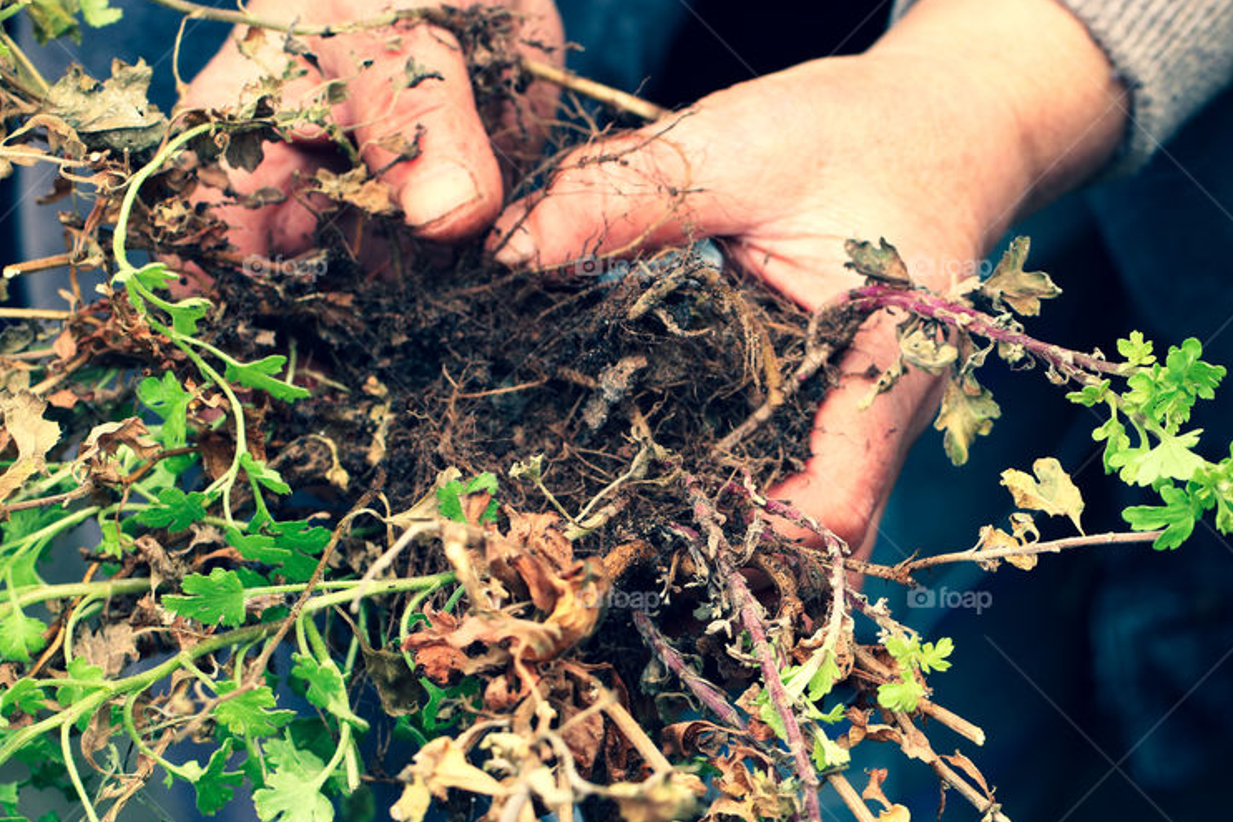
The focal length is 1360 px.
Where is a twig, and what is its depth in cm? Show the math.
Pixel: (981, 326)
Opposite edges: (854, 289), (1124, 372)
Span in the image = sqrt((1124 - 854)^2 + (372 - 289)^2) = 282 px
Actual span ≈ 7.5 cm
Distance = focal length * actual span / span in the image = 1360 * 7.5 / 282 = 36.2 cm
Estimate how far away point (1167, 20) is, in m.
0.507
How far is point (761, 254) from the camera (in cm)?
45.3
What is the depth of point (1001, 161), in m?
0.490
